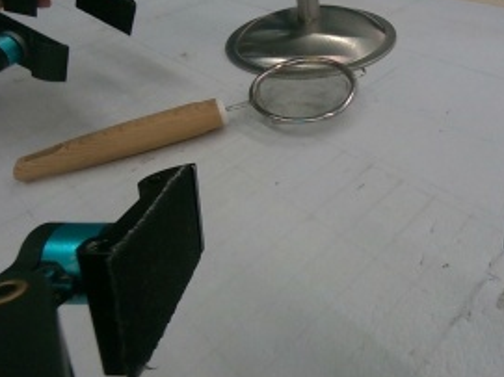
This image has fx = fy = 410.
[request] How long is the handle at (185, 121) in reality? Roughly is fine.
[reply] around 121 millimetres
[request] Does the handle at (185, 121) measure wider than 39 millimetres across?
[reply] no
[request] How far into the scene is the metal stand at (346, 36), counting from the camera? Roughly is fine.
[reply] around 337 millimetres
